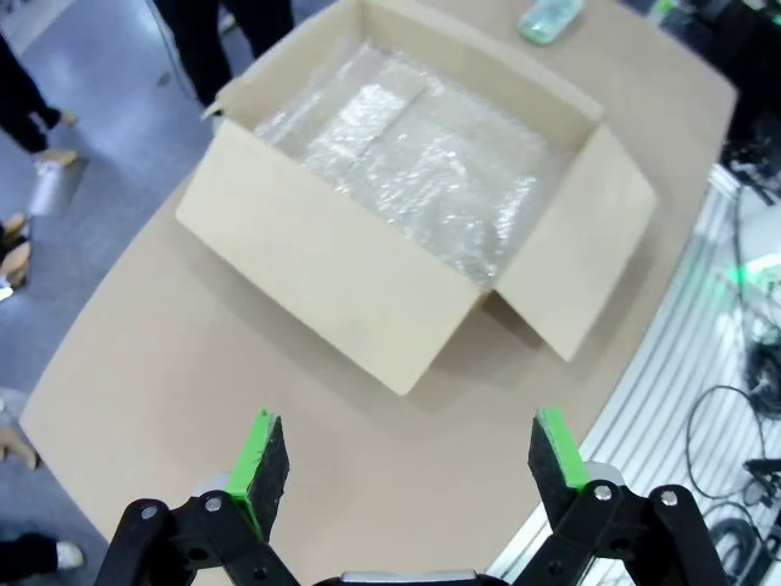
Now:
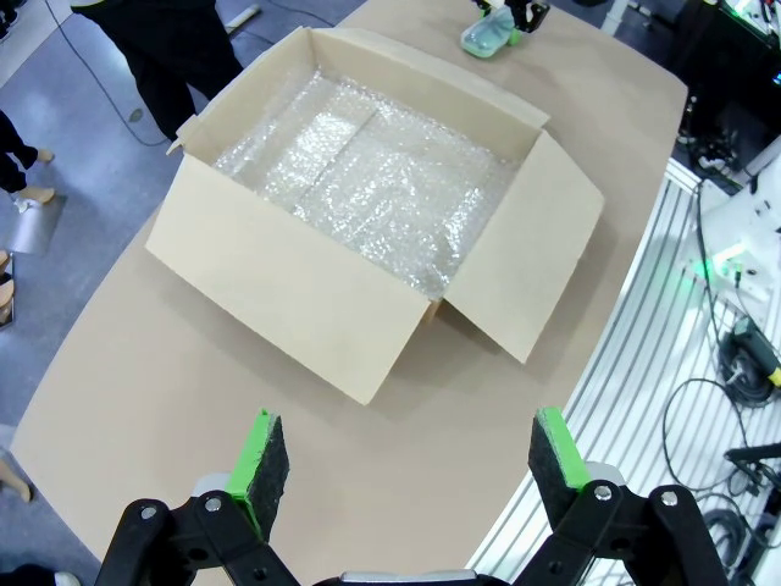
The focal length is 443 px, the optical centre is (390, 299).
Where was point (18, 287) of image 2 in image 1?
[34, 250]
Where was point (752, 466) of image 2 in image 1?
[768, 478]
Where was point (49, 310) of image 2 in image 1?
[65, 273]
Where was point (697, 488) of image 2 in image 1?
[714, 496]
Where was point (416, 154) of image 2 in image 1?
[467, 135]
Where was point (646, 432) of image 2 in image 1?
[670, 437]
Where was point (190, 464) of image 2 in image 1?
[213, 445]
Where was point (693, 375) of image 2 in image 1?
[720, 382]
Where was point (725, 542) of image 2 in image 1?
[735, 552]
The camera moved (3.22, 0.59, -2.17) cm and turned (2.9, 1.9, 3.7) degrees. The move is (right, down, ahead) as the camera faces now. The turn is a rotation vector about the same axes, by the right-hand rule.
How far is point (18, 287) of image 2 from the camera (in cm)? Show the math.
In image 1: (34, 250)
Lens distortion: too large to triangulate
Depth ~ 142.5 cm
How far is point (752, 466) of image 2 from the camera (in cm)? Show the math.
In image 1: (768, 478)
Lens distortion: too large to triangulate
Depth ~ 54.0 cm
